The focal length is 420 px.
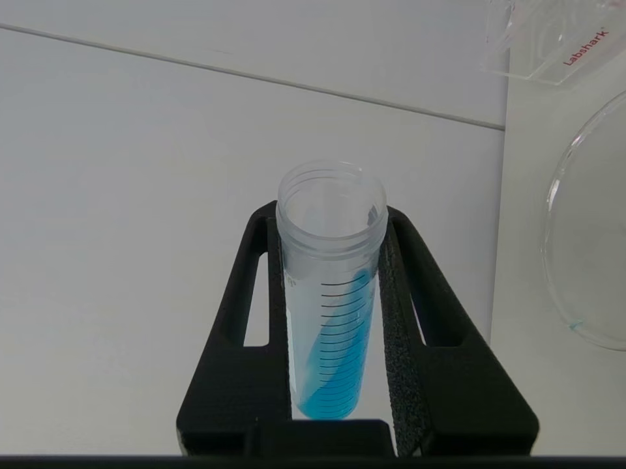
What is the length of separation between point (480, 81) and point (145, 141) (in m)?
0.342

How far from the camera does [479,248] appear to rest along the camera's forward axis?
0.417m

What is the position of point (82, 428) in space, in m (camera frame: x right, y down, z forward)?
(-0.186, 0.156, 0.328)

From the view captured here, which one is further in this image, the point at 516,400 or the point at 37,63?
the point at 37,63

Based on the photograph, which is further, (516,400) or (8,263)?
(8,263)

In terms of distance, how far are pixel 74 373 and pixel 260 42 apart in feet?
1.130

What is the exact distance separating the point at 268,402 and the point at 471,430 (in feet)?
0.103

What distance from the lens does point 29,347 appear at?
0.335 meters

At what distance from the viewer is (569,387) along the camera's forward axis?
295mm

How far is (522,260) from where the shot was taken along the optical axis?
0.379 metres

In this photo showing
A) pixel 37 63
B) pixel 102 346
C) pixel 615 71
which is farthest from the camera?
pixel 37 63

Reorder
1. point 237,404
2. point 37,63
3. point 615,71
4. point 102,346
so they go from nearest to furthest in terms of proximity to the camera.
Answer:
point 237,404 → point 615,71 → point 102,346 → point 37,63

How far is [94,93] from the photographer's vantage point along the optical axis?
0.378 meters

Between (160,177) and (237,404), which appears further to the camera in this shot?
(160,177)

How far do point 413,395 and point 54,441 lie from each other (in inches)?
14.22

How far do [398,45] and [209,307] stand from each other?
0.320 meters

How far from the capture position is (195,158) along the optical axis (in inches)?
15.10

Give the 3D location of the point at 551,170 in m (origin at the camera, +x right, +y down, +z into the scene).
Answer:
(0.198, -0.053, 0.358)

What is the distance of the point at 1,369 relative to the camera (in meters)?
0.329

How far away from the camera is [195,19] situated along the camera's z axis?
402mm

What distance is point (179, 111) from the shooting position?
0.388 m

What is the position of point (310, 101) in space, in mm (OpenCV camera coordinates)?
(-3, -129, 409)

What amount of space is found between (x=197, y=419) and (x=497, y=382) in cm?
5.0
